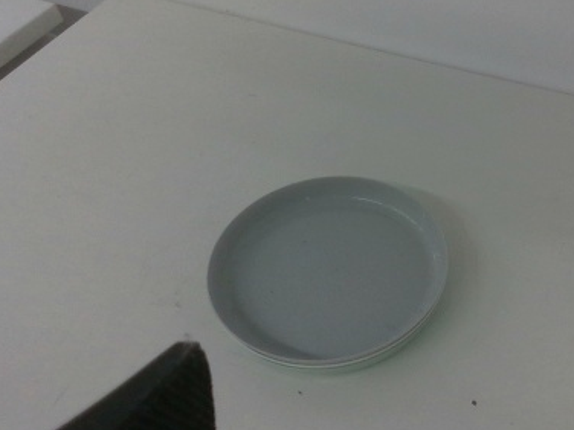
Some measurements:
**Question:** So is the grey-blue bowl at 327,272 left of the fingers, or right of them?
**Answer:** Should be left.

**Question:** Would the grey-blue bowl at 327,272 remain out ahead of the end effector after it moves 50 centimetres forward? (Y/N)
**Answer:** N.

